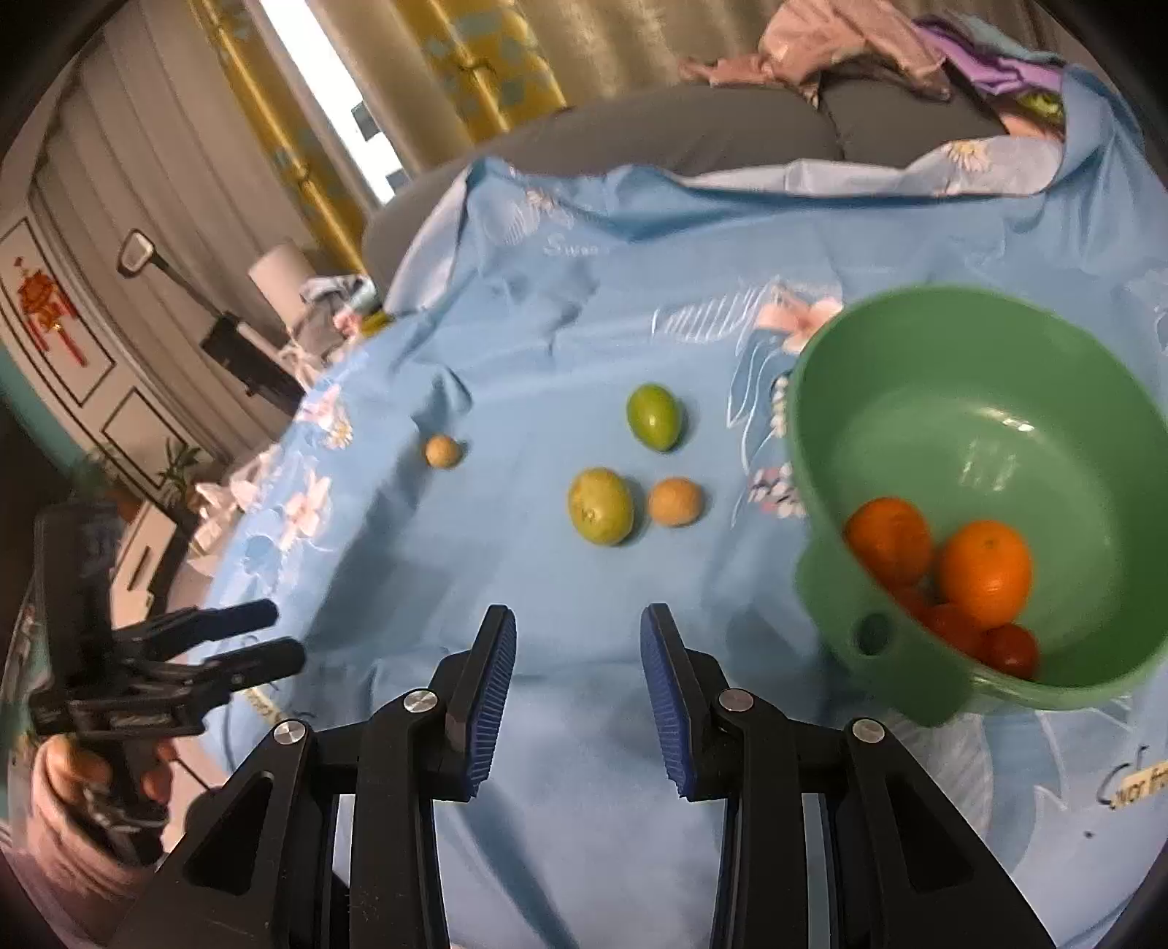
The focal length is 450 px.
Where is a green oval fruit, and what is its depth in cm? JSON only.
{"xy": [654, 417], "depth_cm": 25.7}
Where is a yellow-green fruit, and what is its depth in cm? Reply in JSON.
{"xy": [601, 506], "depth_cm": 22.6}
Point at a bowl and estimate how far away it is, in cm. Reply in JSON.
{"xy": [913, 351], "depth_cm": 18.1}
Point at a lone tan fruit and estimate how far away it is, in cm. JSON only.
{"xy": [444, 451], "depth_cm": 33.5}
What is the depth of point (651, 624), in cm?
10.8
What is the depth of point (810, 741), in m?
0.067
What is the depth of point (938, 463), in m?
0.180
